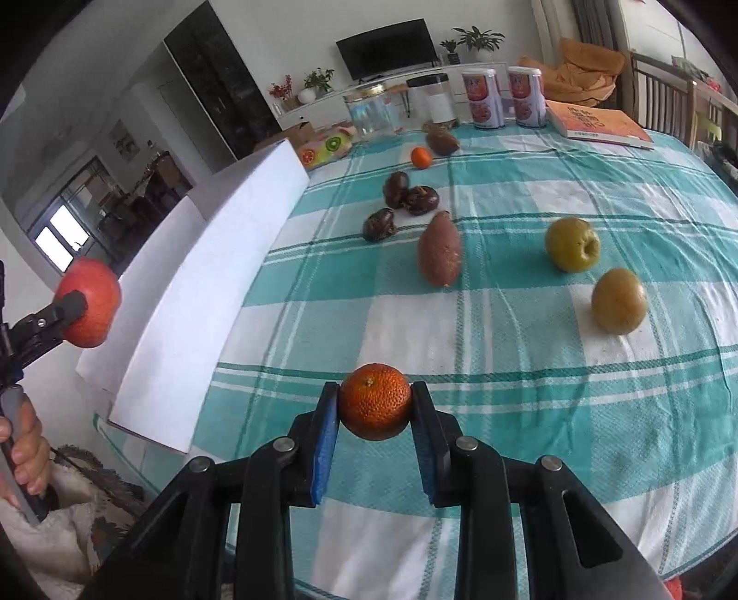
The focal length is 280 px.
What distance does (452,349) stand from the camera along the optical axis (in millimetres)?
204

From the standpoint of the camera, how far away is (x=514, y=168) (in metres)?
0.314

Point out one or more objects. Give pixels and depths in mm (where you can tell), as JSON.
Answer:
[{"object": "green fruit", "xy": [572, 243], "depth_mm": 178}, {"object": "book", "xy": [595, 123]}, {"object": "yellow-brown fruit", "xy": [619, 301]}, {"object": "box wall", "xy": [222, 259], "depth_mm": 293}, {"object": "small orange", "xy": [376, 402], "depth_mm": 103}, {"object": "checked tablecloth", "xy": [531, 360], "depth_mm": 177}]

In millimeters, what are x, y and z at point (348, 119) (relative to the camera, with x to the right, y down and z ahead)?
(-245, -1973, 2325)

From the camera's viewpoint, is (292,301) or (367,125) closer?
(292,301)

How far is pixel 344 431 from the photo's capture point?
19.4cm

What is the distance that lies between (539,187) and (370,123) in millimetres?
355

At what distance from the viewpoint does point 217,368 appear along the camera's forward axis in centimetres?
28.0

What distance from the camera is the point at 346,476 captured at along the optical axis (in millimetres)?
174

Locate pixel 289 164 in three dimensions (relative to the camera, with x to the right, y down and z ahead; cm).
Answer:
(-14.1, -25.7, 41.4)

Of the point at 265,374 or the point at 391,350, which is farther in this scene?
the point at 265,374

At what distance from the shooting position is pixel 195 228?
522 mm

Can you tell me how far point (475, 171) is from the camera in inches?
13.13

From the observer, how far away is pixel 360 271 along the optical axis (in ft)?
0.944

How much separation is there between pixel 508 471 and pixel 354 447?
0.453 feet

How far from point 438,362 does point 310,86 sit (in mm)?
3130

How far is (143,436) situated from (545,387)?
33.5 cm

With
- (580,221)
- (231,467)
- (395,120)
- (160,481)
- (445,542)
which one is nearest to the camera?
(231,467)
